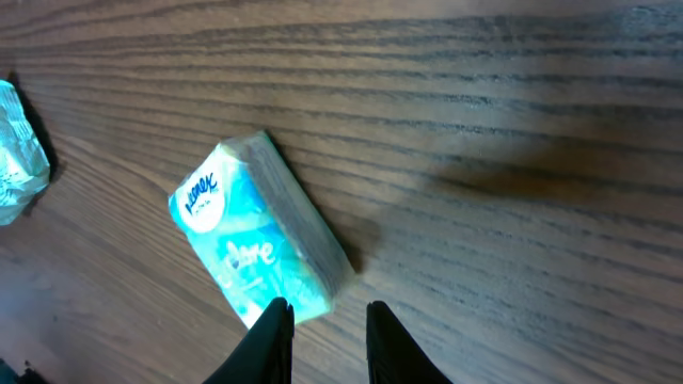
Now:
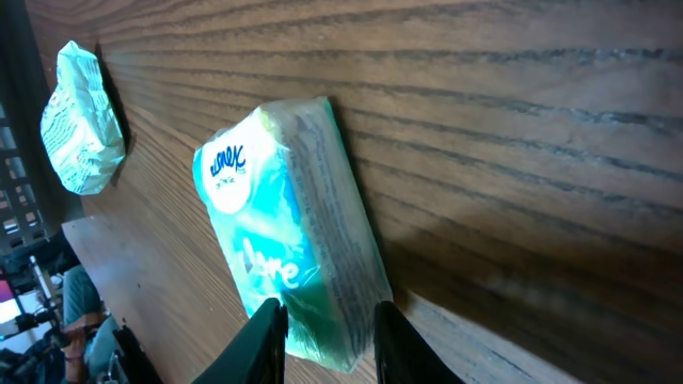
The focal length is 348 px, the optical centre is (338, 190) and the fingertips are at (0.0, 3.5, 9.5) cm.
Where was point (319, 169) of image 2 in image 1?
[271, 175]
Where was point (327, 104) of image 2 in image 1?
[264, 134]
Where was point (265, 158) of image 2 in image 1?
[231, 174]
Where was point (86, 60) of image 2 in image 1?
[2, 89]
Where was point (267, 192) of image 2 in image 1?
[238, 197]
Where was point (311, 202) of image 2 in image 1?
[270, 196]
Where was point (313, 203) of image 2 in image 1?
[272, 197]
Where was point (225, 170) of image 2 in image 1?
[201, 196]
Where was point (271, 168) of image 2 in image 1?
[238, 178]
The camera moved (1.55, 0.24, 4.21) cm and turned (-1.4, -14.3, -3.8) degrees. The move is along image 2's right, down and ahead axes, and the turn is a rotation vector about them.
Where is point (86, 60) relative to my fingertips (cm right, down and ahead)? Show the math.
Match in image 1: (2, 89)
Lens distortion: small
Without the rotation = (2, 89) rotated by (1.4, 14.3, 3.8) degrees = (144, 82)
Disparity in x = 144 - 86 = 58 px
Pixels from centre = 144 - 338 = -194 px
Depth = (focal length * move right - pixels from centre * move ahead) / disparity = (348 * 1.55 - (-194) * 4.21) / 58 = (539.4 - (-816.74)) / 58 = 1356.14 / 58 = 23.4 cm
Right of the camera ~ -17.2 cm
Down from the camera ~ -8.9 cm
From the fingertips = (right, down, depth) - fingertips = (-17.2, -8.9, 23.4) - (0.0, 3.5, 9.5) = (-17.2, -12.4, 13.9) cm
Between the fingers? no
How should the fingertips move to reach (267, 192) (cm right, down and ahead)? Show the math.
Match in image 1: (238, 197)
Lens distortion: small
Without the rotation = (238, 197) rotated by (1.4, 14.3, 3.8) degrees = (327, 185)
Disparity in x = 327 - 267 = 60 px
Pixels from centre = 327 - 338 = -11 px
Depth = (focal length * move right - pixels from centre * move ahead) / disparity = (348 * 1.55 - (-11) * 4.21) / 60 = (539.4 - (-46.31)) / 60 = 585.71 / 60 = 9.8 cm
Right of the camera = (x - centre x) * depth / focal length = (267 - 338) * 9.8 / 348 = -2.0 cm
Down from the camera = (y - centre y) * depth / focal length = (192 - 190) * 9.8 / 348 = 0.1 cm
From the fingertips = (right, down, depth) - fingertips = (-2.0, 0.1, 9.8) - (0.0, 3.5, 9.5) = (-2.0, -3.4, 0.3) cm
Between the fingers? no
